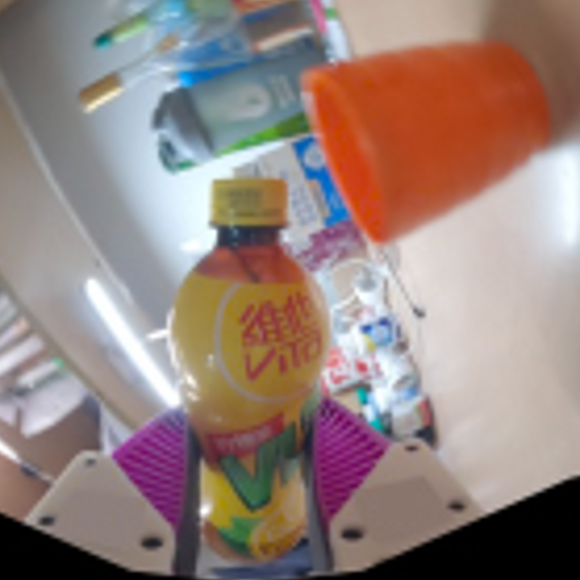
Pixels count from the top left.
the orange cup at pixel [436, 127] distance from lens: 0.101 m
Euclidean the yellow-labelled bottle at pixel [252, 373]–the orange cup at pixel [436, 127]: 0.094 m
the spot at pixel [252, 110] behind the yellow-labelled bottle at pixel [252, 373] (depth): 0.255 m
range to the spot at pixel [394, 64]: 0.103 m
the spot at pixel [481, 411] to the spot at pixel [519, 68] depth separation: 0.231 m
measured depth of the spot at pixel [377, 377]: 0.717 m
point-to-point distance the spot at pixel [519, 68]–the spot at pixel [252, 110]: 0.305 m
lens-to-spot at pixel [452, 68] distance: 0.102 m
